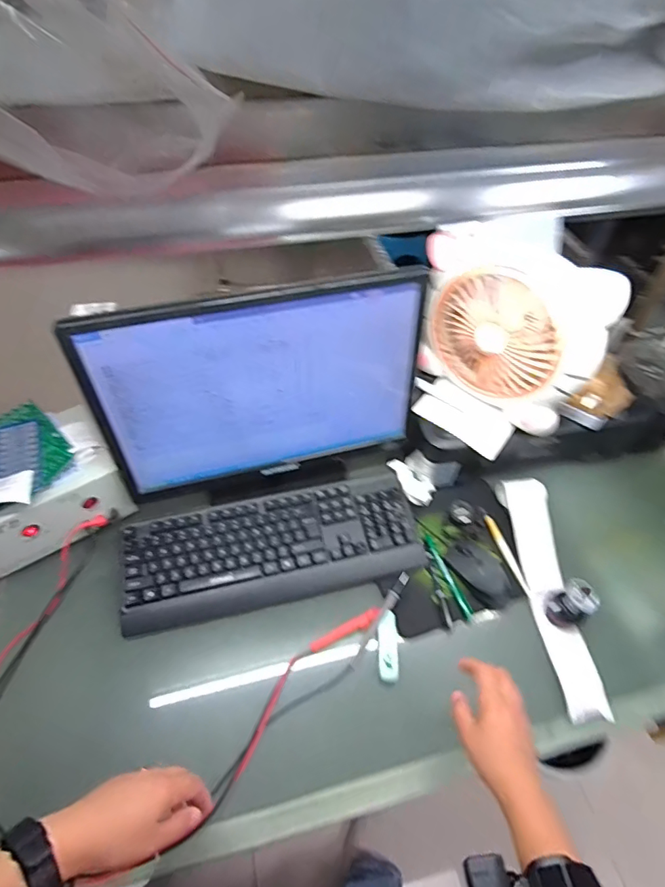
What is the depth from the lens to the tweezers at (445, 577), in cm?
71.3
